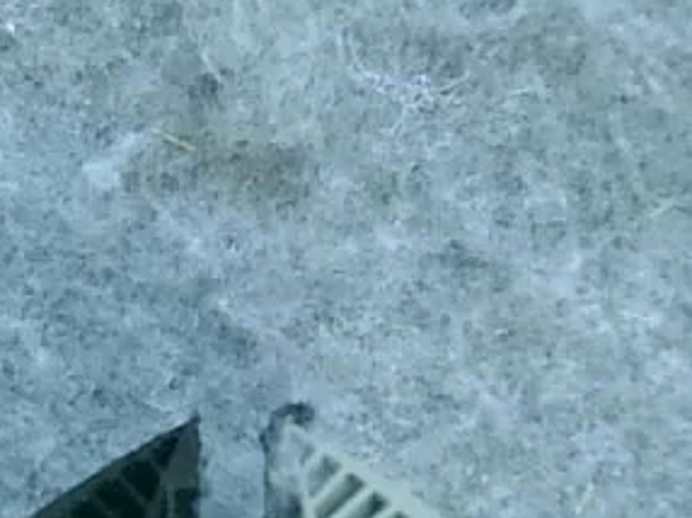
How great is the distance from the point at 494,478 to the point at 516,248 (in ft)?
0.091

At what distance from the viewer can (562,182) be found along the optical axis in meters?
0.135

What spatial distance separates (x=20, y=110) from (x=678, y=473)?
9.1cm

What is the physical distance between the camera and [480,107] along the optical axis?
136 millimetres

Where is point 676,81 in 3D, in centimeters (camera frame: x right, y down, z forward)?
(3.9, -2.1, 13.6)

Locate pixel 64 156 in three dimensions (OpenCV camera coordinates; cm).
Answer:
(-3.5, -1.3, 13.5)

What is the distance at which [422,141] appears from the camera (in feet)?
0.444

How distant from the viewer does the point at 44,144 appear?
0.444ft

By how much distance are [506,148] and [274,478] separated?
48 mm

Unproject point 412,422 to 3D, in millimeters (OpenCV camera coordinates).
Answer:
(8, 20, 132)

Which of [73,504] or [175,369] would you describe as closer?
[73,504]

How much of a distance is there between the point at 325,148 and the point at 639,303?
42 mm

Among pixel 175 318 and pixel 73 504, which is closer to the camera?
pixel 73 504

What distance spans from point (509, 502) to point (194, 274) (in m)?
0.047

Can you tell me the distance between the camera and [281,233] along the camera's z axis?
134mm

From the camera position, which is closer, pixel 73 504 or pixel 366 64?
pixel 73 504

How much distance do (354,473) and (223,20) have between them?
2.32 inches

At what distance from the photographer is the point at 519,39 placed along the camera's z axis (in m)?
0.137

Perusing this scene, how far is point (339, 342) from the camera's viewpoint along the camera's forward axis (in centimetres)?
13.3

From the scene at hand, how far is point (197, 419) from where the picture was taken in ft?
0.433

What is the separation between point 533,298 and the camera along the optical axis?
0.134 meters
